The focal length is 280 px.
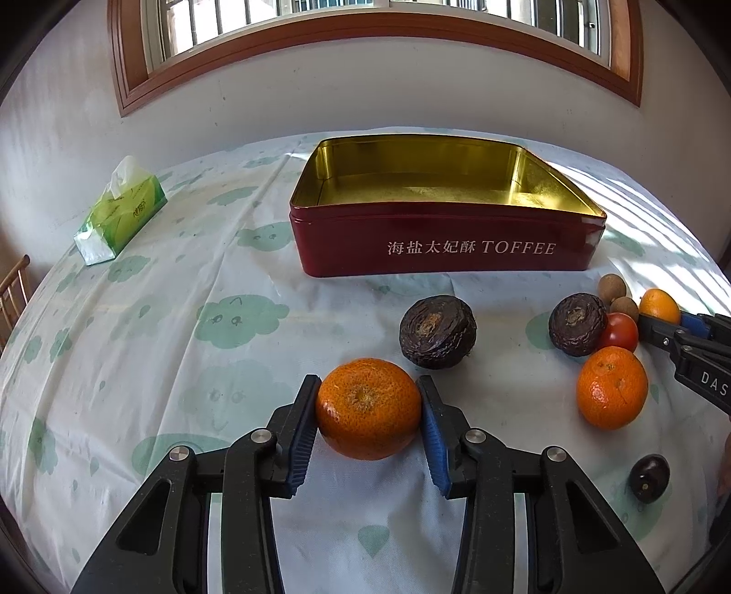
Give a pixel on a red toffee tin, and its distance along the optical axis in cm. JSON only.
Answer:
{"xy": [439, 245], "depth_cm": 16.6}

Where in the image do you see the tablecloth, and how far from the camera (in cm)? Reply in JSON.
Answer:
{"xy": [160, 343], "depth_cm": 15.4}

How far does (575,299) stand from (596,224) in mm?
72

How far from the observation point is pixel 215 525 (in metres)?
0.084

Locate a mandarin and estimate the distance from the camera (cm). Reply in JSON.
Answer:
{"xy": [368, 408], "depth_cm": 9.3}

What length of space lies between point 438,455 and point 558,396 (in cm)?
8.9

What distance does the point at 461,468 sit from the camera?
0.218 ft

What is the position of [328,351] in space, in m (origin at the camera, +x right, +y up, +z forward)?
(-0.020, -0.022, 0.146)

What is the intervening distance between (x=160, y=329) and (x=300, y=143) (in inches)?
16.22

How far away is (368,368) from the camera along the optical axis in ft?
0.346

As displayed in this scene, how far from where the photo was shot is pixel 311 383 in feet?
0.354

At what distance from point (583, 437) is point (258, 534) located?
0.145 meters

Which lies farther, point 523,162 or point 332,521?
point 523,162

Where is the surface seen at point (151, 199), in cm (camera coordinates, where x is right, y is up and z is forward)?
(-30.3, 15.4, 28.8)

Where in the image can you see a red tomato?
[619,331]

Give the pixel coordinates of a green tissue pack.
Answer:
(120, 213)

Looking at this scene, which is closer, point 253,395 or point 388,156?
point 253,395

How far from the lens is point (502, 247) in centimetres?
16.6

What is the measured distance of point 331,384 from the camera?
0.102 meters

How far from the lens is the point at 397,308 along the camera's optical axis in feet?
0.536

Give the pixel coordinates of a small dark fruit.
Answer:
(649,472)

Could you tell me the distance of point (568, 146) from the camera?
1.742 feet

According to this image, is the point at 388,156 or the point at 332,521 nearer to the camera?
the point at 332,521
